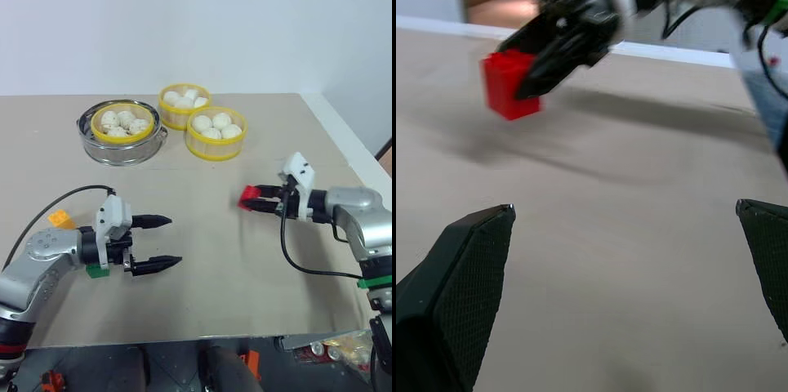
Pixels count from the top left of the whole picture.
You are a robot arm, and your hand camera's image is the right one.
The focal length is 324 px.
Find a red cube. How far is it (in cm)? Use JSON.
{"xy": [508, 82], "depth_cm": 25.0}
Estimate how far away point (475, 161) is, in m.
0.298
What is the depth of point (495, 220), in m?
0.085
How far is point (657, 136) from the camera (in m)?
0.356
